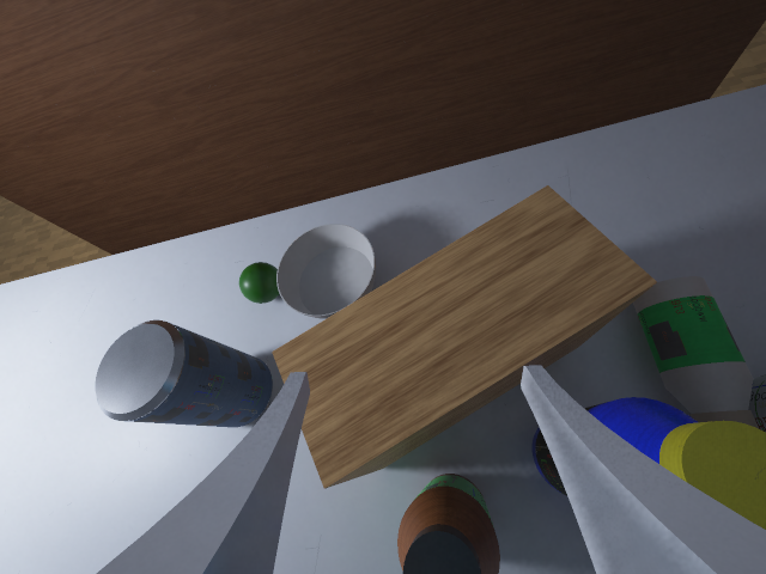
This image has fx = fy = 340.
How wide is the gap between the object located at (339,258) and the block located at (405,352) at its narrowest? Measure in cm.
~4.6 cm
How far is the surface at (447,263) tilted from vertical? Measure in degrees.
~90°
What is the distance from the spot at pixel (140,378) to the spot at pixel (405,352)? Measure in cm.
~17.2 cm
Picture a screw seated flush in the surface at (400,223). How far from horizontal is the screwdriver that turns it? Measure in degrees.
~90°
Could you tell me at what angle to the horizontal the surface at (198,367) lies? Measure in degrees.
~90°
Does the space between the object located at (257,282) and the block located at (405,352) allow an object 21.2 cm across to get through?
nope
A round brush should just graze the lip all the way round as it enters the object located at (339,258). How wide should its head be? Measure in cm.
~9.6 cm
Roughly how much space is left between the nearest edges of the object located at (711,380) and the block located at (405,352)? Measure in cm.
~4.2 cm
